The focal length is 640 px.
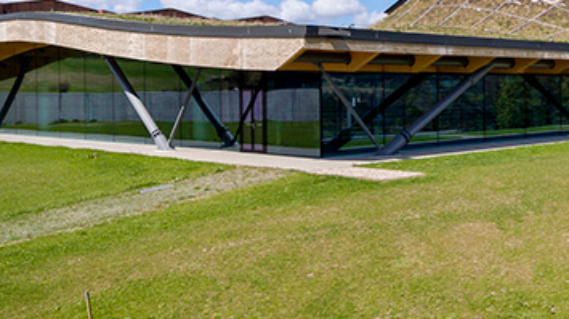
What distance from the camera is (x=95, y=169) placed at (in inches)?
899

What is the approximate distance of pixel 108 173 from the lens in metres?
21.7

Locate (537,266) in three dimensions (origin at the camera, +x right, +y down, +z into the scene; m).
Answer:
(4.02, 1.73, 9.82)

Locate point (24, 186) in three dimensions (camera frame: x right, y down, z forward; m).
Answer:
(-7.09, 0.67, 20.14)

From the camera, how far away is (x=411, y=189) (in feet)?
51.4

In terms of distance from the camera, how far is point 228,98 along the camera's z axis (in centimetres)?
2659

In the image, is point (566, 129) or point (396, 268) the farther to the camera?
point (566, 129)

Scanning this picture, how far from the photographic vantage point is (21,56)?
120 feet

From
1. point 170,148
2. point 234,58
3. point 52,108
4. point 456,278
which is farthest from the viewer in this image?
point 52,108

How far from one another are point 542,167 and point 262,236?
1003 centimetres

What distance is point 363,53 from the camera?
2015 centimetres

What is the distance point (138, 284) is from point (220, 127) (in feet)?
56.5

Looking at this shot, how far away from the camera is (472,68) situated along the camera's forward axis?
23.7 metres

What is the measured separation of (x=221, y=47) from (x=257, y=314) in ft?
46.1

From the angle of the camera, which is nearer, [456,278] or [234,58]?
[456,278]

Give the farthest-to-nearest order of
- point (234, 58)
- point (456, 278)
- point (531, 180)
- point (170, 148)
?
point (170, 148) → point (234, 58) → point (531, 180) → point (456, 278)

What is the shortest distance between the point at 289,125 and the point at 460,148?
6649 mm

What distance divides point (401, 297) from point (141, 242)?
5.61 metres

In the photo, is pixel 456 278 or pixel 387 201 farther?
pixel 387 201

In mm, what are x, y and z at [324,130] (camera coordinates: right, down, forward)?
(1471, -1029, 22765)

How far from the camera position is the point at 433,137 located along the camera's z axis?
26.0 meters

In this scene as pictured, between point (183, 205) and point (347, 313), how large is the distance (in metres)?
7.69

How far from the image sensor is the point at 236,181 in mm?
18398
